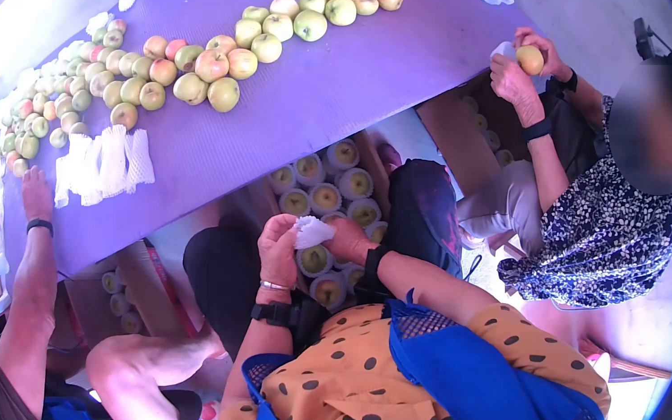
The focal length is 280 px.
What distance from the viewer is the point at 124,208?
0.410 m

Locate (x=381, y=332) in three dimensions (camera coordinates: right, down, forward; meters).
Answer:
(0.058, 0.144, 0.300)

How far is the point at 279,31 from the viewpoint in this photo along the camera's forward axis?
461 mm

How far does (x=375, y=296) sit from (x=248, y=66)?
1.537 feet

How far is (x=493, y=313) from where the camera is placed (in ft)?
0.914

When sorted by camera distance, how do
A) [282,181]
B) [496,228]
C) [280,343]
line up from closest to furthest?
[280,343]
[496,228]
[282,181]

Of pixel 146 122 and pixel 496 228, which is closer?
pixel 146 122

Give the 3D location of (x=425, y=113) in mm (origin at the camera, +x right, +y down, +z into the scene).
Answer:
(300, -306, 828)

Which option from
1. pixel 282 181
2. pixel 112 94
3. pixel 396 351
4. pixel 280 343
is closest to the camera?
pixel 396 351

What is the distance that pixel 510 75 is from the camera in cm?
38.7

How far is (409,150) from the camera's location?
0.908m

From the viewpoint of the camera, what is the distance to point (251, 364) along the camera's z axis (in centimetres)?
29.8

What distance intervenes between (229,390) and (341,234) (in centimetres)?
32.2

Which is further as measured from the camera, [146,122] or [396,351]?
[146,122]

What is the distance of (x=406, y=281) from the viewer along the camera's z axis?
1.340 feet

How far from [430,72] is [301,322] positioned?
53.3cm

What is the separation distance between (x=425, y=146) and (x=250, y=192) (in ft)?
1.991

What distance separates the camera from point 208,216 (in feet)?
2.744

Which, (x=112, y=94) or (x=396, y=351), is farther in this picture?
(x=112, y=94)

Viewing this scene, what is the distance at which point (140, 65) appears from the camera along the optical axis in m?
0.426

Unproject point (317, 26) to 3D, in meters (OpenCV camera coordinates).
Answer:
(-0.025, -0.366, 0.463)

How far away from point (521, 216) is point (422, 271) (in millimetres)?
279

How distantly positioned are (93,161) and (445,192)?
0.679 m
